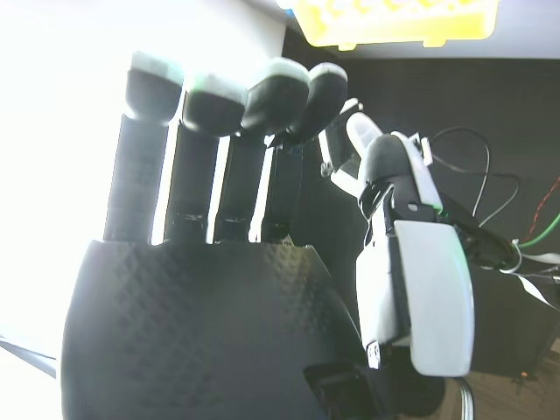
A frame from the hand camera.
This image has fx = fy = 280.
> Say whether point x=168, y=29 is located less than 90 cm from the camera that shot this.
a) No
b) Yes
b
